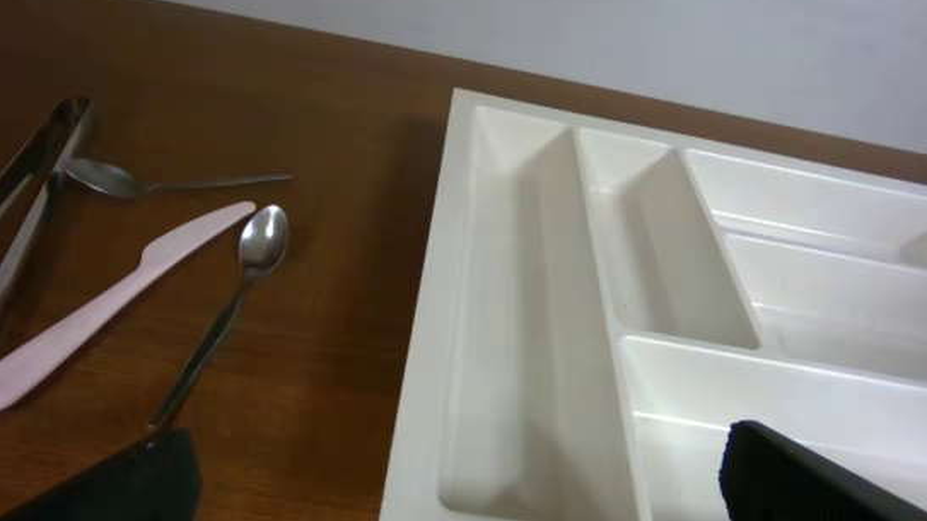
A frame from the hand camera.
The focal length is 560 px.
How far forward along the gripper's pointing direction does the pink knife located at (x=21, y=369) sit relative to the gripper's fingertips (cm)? 11.8 cm.
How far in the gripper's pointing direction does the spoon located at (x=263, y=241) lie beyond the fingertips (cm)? 20.9 cm.
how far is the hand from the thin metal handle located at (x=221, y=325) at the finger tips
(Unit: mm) 220 mm.
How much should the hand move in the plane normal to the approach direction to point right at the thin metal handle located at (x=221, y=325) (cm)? Left: 12.2 cm, then down: 8.1 cm.
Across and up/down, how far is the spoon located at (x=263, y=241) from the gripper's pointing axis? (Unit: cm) Left: 11.1 cm, then down: 5.5 cm.
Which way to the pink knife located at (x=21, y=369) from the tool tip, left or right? Left.
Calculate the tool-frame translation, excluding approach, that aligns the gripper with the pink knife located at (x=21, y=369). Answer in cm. Left: 18.9 cm, then down: 7.4 cm.
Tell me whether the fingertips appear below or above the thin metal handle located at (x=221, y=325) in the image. Below.
